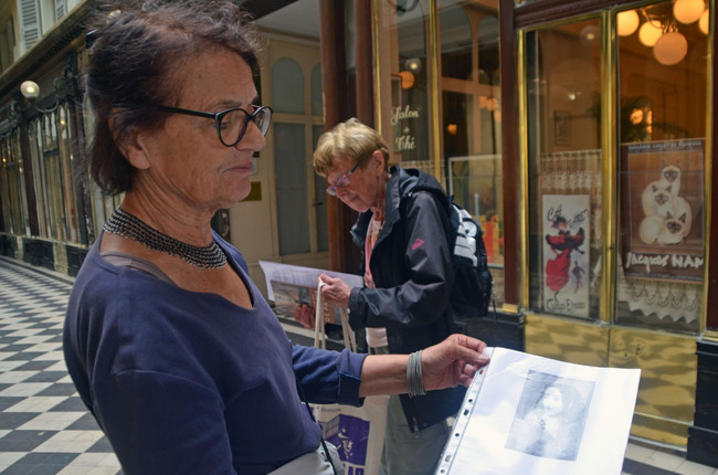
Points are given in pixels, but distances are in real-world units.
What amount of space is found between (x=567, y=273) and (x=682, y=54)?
167 centimetres

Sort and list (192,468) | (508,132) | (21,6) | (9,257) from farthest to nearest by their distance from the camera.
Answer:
(9,257)
(21,6)
(508,132)
(192,468)

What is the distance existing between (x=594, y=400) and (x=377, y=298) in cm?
115

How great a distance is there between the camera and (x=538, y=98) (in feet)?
13.3

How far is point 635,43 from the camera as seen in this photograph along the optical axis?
3.57m

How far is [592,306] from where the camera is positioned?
3.89 metres

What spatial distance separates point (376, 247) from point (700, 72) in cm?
256

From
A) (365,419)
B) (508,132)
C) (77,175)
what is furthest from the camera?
(508,132)

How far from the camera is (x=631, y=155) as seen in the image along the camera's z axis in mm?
3629

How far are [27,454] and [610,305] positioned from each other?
445 cm

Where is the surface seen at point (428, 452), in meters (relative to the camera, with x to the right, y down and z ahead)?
(0.29, 0.91, 2.23)

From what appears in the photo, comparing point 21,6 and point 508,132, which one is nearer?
point 508,132

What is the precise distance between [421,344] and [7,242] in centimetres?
2080

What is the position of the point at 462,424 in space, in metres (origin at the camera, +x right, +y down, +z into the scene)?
(0.24, 0.43, 1.21)

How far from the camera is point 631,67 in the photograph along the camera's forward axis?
11.9 ft

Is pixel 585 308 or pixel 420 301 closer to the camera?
pixel 420 301

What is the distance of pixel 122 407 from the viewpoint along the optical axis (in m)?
0.83

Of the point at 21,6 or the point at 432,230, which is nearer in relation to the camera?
the point at 432,230

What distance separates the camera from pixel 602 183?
3.77 meters

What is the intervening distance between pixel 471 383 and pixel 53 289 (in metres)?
12.2

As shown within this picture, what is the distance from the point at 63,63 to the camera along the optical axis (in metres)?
11.7

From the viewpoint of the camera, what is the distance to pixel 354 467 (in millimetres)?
2127

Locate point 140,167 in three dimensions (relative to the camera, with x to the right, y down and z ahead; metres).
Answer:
(-0.43, -0.14, 1.03)
